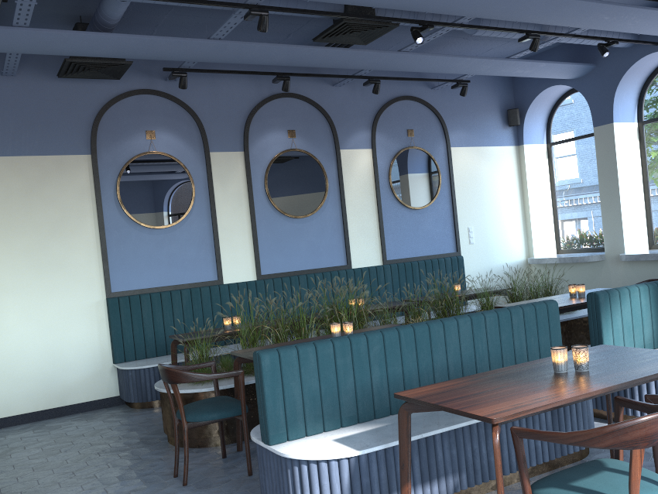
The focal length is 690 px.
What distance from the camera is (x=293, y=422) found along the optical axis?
3678 mm

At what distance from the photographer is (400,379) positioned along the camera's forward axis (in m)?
4.01

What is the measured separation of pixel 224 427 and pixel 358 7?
3.92 m

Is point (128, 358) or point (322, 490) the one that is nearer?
point (322, 490)

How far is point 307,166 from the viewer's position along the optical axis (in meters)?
8.55

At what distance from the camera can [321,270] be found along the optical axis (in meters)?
8.56

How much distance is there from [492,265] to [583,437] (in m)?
7.68

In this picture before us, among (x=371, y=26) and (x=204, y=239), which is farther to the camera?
(x=204, y=239)

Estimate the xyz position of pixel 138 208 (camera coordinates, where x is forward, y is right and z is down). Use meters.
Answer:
(7.57, -2.07, -0.42)

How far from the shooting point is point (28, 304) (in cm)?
702

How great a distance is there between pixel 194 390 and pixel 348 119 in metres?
4.68

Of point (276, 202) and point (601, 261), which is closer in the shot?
point (276, 202)

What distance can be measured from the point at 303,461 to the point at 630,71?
719 cm

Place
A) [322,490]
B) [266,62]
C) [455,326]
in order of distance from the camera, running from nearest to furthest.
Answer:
1. [322,490]
2. [455,326]
3. [266,62]

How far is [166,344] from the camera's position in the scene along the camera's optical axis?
7.58 metres

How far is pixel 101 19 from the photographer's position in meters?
6.04

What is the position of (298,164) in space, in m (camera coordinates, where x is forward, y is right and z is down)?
(8.49, -0.37, -1.01)

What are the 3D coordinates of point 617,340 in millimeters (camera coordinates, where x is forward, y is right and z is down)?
(4893, 2088, 675)

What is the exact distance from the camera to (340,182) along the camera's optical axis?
8.75 meters

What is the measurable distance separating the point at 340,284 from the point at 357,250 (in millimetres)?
532

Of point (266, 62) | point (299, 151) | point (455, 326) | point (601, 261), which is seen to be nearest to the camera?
point (455, 326)

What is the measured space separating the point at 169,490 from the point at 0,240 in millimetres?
3718

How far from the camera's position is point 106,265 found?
737 cm
